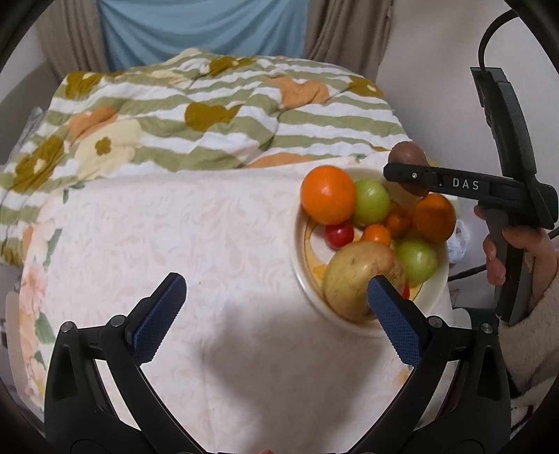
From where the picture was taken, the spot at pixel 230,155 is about 46.9 centimeters away.
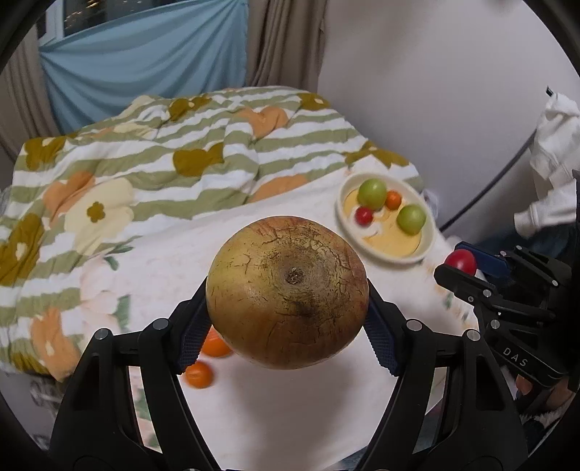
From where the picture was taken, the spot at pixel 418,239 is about 36.3 centimeters away.
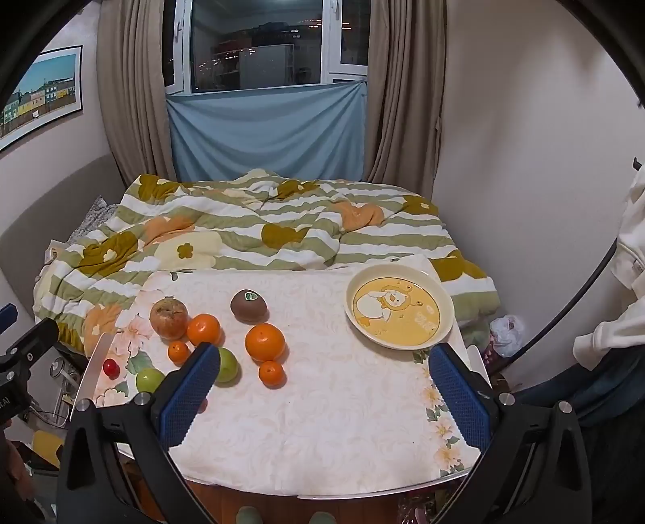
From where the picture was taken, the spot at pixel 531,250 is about 62.4 centimeters away.
